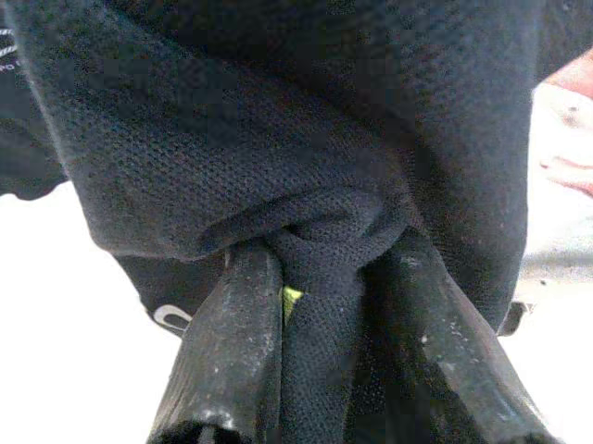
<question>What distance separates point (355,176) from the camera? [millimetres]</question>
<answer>roughly 67 millimetres</answer>
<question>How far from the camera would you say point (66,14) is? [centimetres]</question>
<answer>roughly 5.5 centimetres</answer>
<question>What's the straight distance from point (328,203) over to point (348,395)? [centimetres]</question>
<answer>roughly 3.8 centimetres</answer>
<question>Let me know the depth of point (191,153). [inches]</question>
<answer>roughly 2.4 inches</answer>
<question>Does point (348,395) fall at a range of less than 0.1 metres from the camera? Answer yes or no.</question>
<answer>yes</answer>
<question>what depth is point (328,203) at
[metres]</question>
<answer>roughly 0.065 metres</answer>
